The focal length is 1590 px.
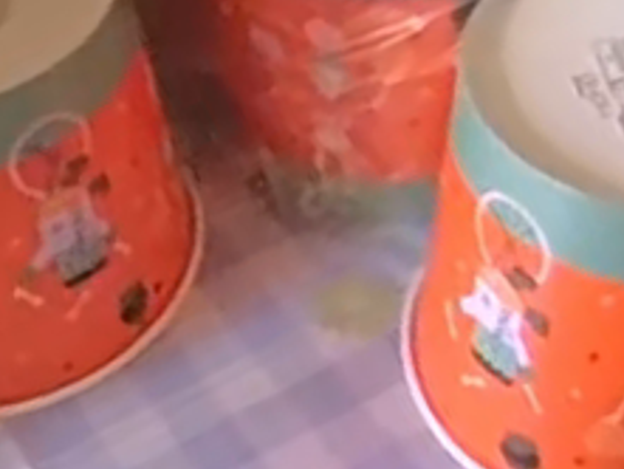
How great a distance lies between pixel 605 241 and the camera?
0.47 meters

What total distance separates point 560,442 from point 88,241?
17.2cm

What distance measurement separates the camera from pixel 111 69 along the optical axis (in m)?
0.54

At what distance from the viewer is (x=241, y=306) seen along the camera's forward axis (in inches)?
24.17

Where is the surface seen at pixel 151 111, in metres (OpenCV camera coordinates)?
(-0.058, -0.044, 0.569)

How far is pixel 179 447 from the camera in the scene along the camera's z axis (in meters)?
0.57

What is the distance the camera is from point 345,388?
0.59 metres

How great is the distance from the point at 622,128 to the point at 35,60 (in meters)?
0.19

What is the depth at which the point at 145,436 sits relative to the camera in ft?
1.88

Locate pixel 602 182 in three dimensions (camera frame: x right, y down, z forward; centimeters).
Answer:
(8.5, -1.6, 47.3)

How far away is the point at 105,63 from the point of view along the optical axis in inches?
21.11

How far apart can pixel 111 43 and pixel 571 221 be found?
0.17 metres

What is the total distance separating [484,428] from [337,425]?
55 millimetres

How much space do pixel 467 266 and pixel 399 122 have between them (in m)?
0.09

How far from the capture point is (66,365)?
1.876 ft

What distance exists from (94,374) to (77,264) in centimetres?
5.2

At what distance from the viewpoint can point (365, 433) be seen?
571 mm

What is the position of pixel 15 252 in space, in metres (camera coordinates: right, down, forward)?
(-0.101, 0.006, 0.542)
